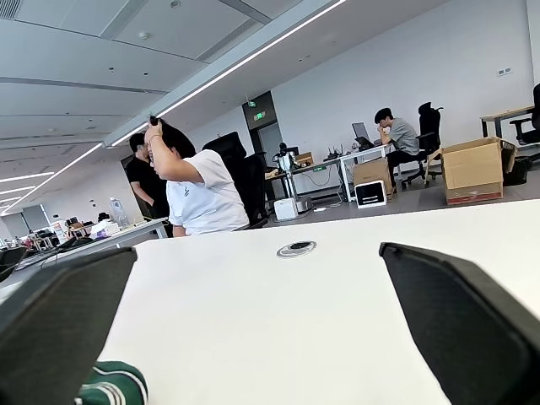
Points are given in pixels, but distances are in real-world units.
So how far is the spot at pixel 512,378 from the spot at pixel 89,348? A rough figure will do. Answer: Roughly 10 cm
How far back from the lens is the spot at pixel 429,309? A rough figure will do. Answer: Roughly 7 cm
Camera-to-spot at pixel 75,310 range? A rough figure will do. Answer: Roughly 6 cm
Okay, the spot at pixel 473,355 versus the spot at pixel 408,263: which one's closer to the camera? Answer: The spot at pixel 473,355
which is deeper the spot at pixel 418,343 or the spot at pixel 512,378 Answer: The spot at pixel 418,343
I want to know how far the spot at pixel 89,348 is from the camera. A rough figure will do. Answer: Roughly 7 cm
